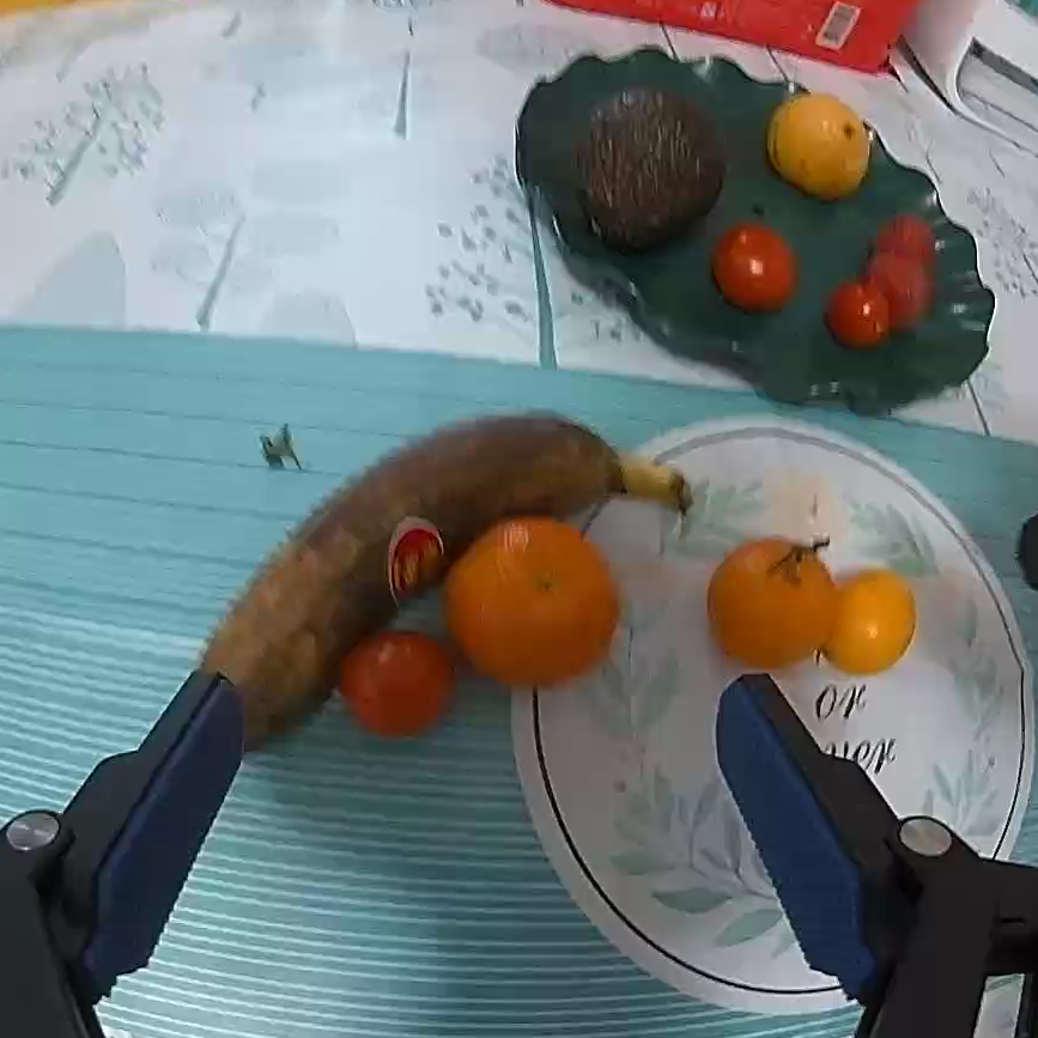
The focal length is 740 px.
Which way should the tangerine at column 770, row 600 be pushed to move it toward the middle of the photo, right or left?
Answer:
left
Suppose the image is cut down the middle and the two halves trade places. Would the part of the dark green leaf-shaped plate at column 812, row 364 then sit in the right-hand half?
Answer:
no
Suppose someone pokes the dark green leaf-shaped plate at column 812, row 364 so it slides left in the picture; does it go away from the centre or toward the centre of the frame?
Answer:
toward the centre
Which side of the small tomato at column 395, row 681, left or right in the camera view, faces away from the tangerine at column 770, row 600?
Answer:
left
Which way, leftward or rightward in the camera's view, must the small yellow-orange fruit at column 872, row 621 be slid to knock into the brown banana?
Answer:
leftward
